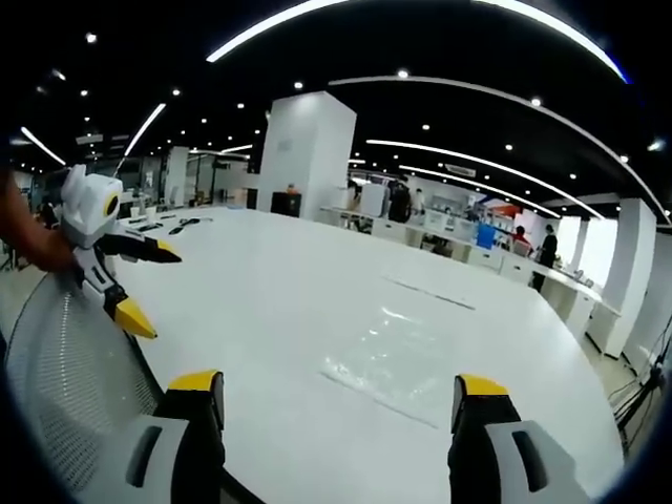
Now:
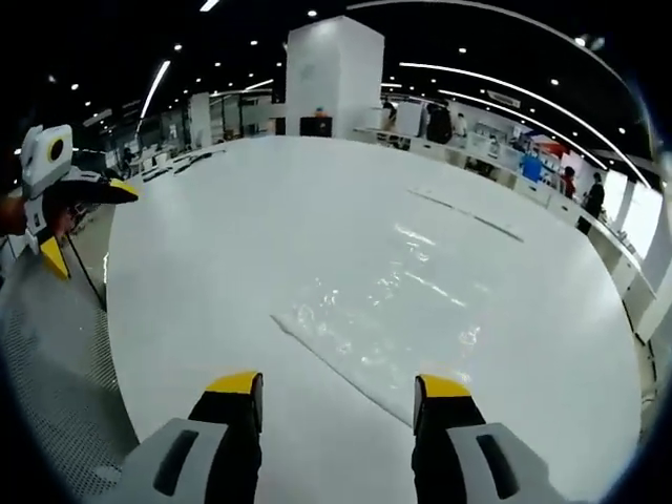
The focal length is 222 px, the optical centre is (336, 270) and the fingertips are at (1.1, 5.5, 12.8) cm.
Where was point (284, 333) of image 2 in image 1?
[332, 381]
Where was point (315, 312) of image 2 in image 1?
[348, 370]
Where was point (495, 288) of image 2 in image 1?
[456, 349]
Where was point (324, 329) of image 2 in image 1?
[361, 380]
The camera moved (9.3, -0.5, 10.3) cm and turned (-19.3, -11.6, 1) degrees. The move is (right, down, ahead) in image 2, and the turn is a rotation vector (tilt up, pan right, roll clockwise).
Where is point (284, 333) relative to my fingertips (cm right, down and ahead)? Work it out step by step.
Match in image 1: (332, 381)
Lens distortion: small
Without the rotation = (332, 381) rotated by (19.3, 11.6, -1) degrees = (377, 299)
Disparity in x = 377 - 284 = 93 px
Pixels from centre = 377 - 336 = 41 px
Depth = (focal length * move right - pixels from centre * move ahead) / disparity = (222 * 9.3 - 41 * 10.3) / 93 = (2064.6 - 422.3) / 93 = 1642.3 / 93 = 17.7 cm
Right of the camera ≈ -4.4 cm
Down from the camera ≈ 5.2 cm
From the fingertips = (right, down, depth) - fingertips = (-4.4, 5.2, 17.7) - (1.1, 5.5, 12.8) = (-5.5, -0.3, 4.9) cm
Would closing now pinch that exact spot? no
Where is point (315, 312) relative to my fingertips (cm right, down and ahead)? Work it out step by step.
Match in image 1: (348, 370)
Lens distortion: small
Without the rotation = (348, 370) rotated by (19.3, 11.6, -1) degrees = (393, 290)
Disparity in x = 393 - 315 = 78 px
Pixels from centre = 393 - 336 = 57 px
Depth = (focal length * move right - pixels from centre * move ahead) / disparity = (222 * 9.3 - 57 * 10.3) / 78 = (2064.6 - 587.1) / 78 = 1477.5 / 78 = 18.9 cm
Right of the camera = (x - centre x) * depth / focal length = (315 - 336) * 18.9 / 222 = -1.8 cm
Down from the camera = (y - centre y) * depth / focal length = (312 - 270) * 18.9 / 222 = 3.6 cm
From the fingertips = (right, down, depth) - fingertips = (-1.8, 3.6, 18.9) - (1.1, 5.5, 12.8) = (-2.9, -1.9, 6.1) cm
Would closing now pinch that exact spot? no
